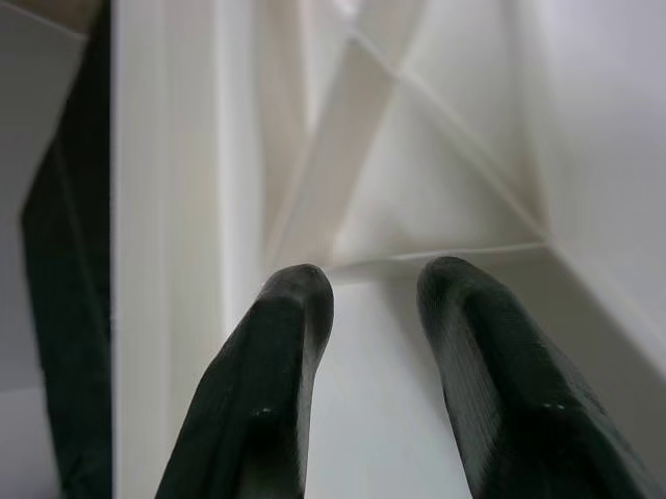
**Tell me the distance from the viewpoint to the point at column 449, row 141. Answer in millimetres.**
128 mm

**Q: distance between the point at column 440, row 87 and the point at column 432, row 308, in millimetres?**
77 mm

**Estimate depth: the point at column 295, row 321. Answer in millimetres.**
70 mm

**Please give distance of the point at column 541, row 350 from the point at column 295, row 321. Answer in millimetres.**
38 mm

